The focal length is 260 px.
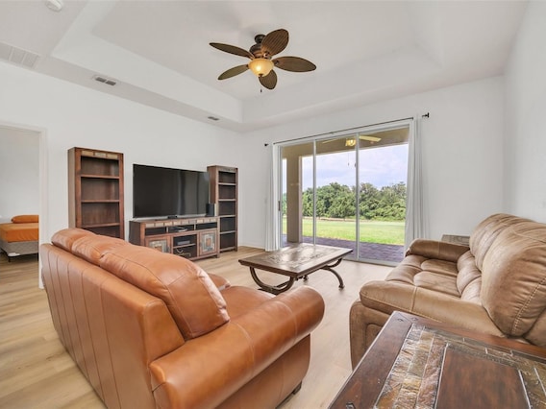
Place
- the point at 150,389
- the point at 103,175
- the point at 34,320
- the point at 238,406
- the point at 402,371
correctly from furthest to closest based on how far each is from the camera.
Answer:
1. the point at 103,175
2. the point at 34,320
3. the point at 238,406
4. the point at 150,389
5. the point at 402,371

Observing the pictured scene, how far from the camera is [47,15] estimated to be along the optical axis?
2231 mm

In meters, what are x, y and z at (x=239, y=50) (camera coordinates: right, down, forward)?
(-0.34, -1.56, 2.62)

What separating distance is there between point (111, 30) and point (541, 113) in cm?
429

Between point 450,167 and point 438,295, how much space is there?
3.21 m

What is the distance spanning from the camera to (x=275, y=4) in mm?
2663

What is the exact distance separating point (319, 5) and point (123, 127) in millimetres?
3248

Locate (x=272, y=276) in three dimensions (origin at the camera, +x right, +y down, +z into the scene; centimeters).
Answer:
(-1, 101, 358)

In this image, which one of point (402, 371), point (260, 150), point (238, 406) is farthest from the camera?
point (260, 150)

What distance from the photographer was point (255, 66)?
2.82 meters

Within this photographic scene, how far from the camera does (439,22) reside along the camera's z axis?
2491mm

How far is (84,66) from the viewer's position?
3.08m

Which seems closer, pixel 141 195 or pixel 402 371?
pixel 402 371

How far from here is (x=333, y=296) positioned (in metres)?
2.97

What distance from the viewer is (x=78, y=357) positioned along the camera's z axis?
5.31 feet

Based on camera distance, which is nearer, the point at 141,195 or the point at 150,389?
the point at 150,389

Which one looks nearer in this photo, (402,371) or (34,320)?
(402,371)

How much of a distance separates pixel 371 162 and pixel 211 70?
300cm

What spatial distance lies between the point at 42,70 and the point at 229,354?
13.4ft

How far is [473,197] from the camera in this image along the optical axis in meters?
3.62

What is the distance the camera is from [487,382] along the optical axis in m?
0.66

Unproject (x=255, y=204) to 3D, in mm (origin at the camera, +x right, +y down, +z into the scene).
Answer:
(-413, 13, 5920)

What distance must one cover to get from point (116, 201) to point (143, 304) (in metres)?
3.38
